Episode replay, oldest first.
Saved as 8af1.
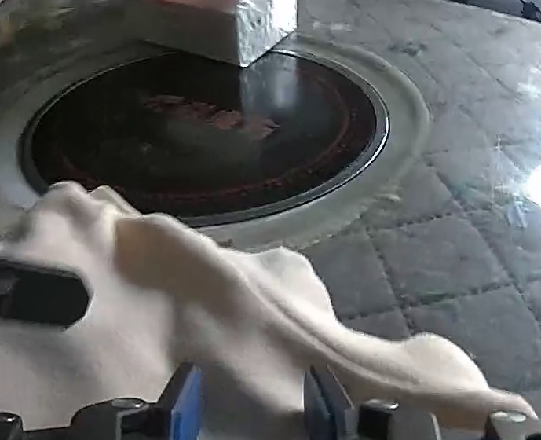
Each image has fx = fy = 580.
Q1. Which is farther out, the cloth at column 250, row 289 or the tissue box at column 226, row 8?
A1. the tissue box

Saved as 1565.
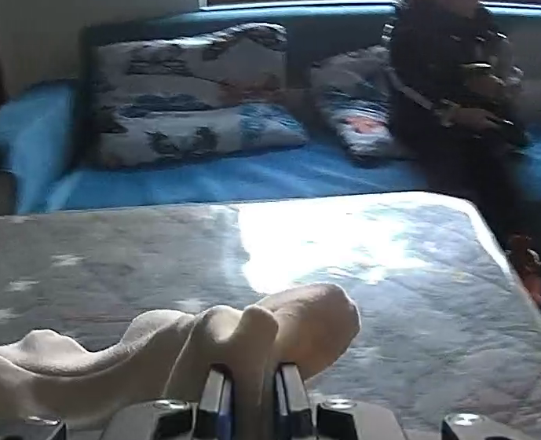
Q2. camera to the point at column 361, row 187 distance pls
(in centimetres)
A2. 135.7 centimeters

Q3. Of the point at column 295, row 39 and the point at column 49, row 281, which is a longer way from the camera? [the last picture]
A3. the point at column 295, row 39

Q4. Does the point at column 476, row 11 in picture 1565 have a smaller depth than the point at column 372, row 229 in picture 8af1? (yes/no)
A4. no

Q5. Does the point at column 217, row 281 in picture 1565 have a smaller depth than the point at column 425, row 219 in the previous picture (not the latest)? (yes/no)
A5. no

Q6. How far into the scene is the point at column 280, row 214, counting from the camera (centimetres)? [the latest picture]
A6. 55.5 centimeters

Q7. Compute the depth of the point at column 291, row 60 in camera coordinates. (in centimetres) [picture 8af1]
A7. 43.4 centimeters

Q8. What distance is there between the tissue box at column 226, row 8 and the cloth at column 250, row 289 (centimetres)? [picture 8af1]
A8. 27.7 centimeters

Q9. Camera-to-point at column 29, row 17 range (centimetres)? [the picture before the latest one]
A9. 55.8 centimeters

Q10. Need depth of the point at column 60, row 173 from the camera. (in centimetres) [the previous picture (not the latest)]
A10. 32.0 centimeters

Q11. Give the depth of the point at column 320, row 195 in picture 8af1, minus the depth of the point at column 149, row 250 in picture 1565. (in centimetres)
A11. -21.5 centimeters

